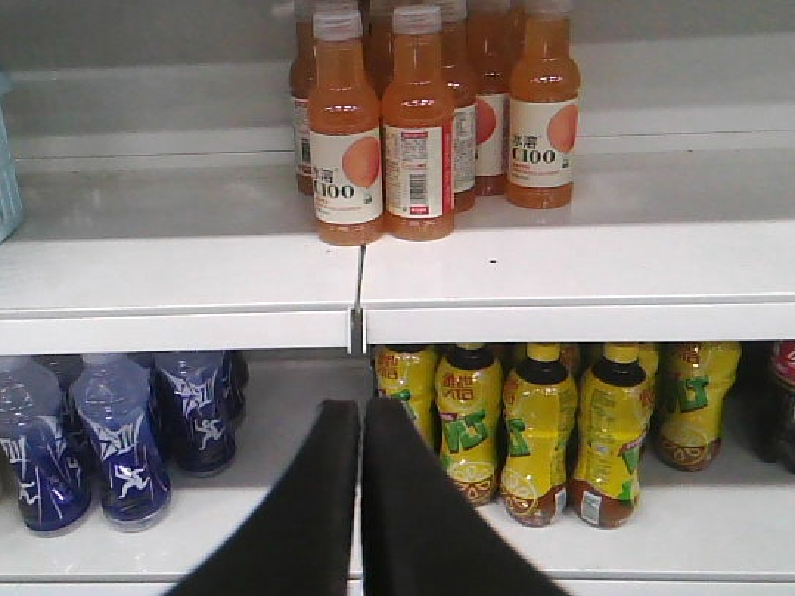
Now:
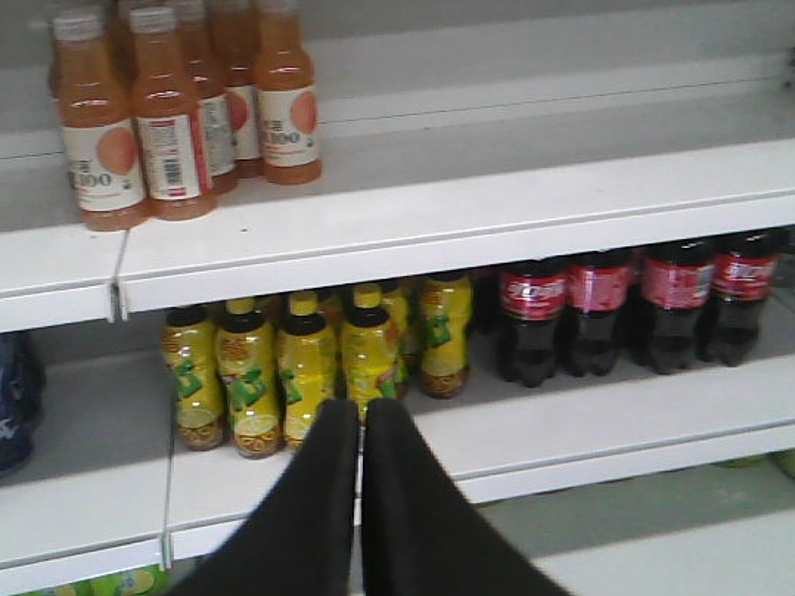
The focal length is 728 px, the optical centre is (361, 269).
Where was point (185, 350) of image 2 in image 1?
[403, 378]
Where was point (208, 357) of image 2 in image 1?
[426, 389]
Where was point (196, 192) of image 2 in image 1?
[439, 212]
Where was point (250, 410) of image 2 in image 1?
[466, 455]
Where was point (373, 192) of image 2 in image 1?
[641, 227]
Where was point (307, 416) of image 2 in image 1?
[532, 477]
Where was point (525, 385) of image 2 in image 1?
[790, 470]
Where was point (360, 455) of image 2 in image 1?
on the gripper
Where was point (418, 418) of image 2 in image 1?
[652, 488]
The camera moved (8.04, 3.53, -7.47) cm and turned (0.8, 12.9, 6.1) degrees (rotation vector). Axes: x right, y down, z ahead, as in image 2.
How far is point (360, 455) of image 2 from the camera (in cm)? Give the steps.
Match in image 1: it moves with the camera, so can't triangulate
Estimated depth ~ 9.9 cm
